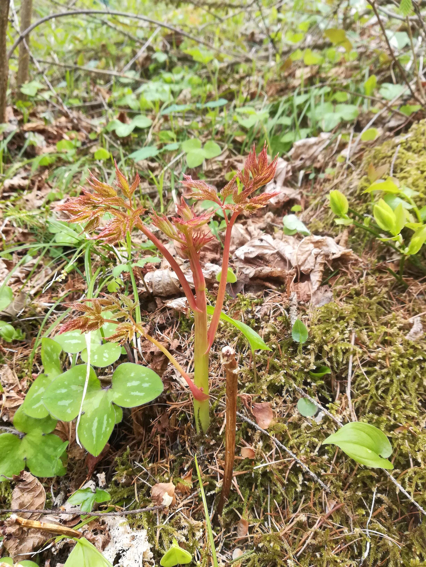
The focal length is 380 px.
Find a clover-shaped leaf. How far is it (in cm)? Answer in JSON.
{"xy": [99, 399], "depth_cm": 25.3}
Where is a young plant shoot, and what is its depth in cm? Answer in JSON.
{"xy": [184, 245], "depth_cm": 20.7}
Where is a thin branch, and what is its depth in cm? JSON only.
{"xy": [114, 13], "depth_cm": 54.3}
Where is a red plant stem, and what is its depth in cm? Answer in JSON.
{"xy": [201, 345], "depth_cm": 22.8}
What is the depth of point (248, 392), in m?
0.284
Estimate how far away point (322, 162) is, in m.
0.455
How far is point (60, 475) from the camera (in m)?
0.258
